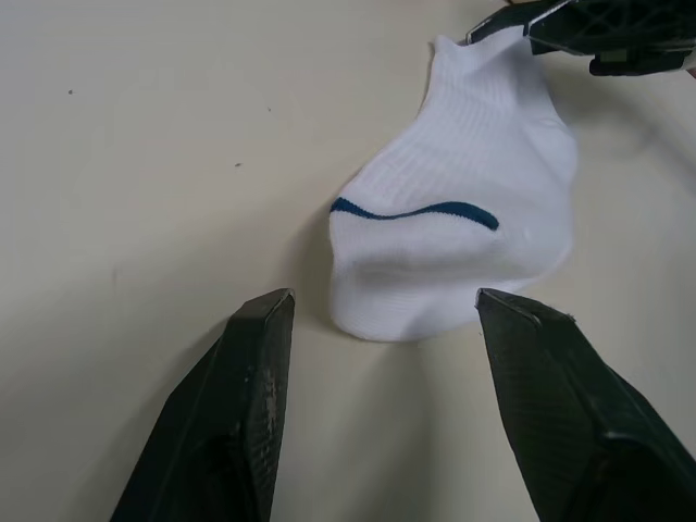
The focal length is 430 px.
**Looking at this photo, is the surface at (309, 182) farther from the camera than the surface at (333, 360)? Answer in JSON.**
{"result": true}

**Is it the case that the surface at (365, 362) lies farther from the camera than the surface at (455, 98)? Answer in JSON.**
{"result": false}

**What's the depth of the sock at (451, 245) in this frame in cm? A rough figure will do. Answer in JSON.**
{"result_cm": 11}

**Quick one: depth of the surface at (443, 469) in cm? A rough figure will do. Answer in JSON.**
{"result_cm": 10}

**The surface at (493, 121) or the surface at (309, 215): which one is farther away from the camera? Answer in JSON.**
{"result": "surface at (493, 121)"}

